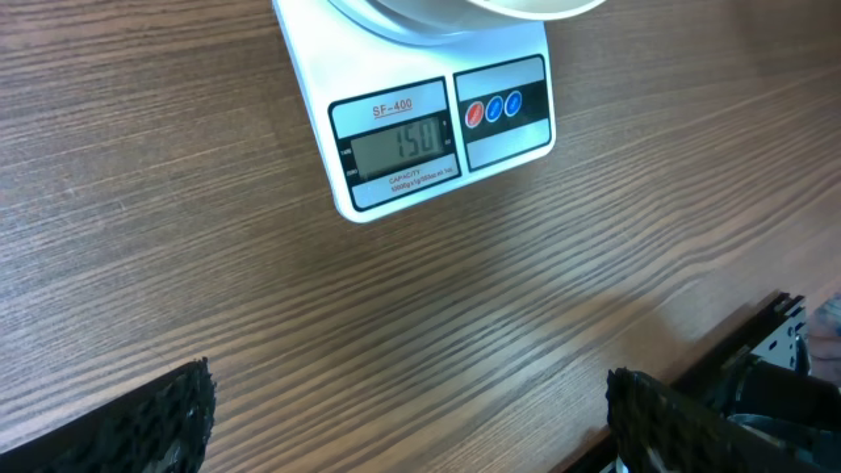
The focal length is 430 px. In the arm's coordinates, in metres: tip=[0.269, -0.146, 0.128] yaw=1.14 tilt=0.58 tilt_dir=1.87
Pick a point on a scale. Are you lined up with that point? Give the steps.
Scale: pixel (430, 107)
Where the gripper would land: (300, 281)
Gap right in the picture ≈ 0.064 m
Gap up in the picture ≈ 0.091 m
Picture right, in the arm's axes = (cos(yaw), sin(yaw)) = (cos(1.14), sin(1.14)) = (0.418, 0.909)
Picture up, in the arm's axes = (-sin(yaw), cos(yaw)) = (-0.909, 0.418)
Move = gap right × picture right + gap up × picture up = 0.064 × (0.418, 0.909) + 0.091 × (-0.909, 0.418) = (-0.056, 0.096) m
Goal = tip + move = (0.269, -0.146) + (-0.056, 0.096) = (0.213, -0.050) m
Distance to move = √((-0.056)² + 0.096²) = 0.111 m
Lined up (within 0.02 m)? 0.111 ≥ 0.02, so no
